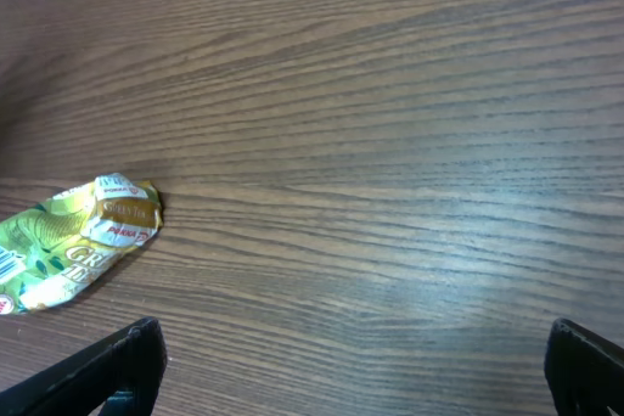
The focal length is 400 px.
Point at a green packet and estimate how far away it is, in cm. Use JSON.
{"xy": [38, 256], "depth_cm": 25.2}
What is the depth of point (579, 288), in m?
0.196
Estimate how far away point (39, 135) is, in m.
0.343
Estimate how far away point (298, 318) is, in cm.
23.6
